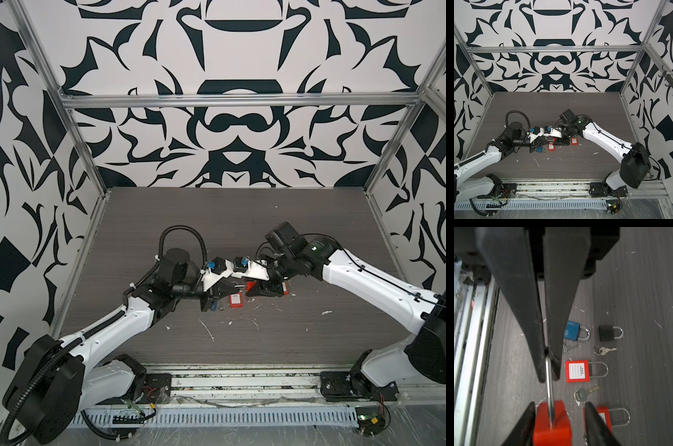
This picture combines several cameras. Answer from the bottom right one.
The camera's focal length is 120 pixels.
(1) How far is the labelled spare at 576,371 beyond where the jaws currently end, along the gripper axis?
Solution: Roughly 0.123 metres ahead of the tips.
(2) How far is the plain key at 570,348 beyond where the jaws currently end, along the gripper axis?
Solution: Roughly 0.168 metres ahead of the tips.
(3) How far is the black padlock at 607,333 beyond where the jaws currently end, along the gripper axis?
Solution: Roughly 0.178 metres ahead of the tips.
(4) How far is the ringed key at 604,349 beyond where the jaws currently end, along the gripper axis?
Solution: Roughly 0.163 metres ahead of the tips.
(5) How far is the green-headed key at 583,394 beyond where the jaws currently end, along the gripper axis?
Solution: Roughly 0.111 metres ahead of the tips.
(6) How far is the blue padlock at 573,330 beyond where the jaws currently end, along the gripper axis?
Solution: Roughly 0.179 metres ahead of the tips.
